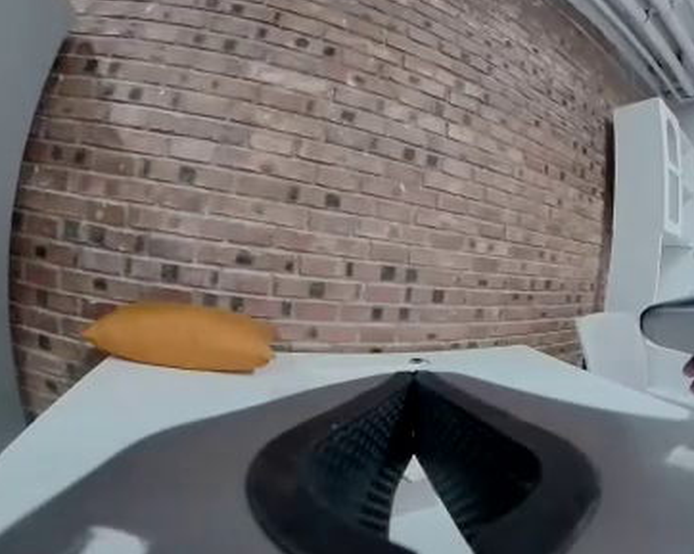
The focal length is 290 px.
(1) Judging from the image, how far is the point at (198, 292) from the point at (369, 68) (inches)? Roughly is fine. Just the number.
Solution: 30
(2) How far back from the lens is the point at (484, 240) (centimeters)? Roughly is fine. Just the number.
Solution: 90
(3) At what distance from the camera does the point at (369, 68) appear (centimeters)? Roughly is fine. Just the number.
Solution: 71
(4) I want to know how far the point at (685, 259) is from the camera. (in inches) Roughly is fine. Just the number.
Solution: 42
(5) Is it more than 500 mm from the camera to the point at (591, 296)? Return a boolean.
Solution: true
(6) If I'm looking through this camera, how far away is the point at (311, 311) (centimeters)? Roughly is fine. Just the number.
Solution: 78
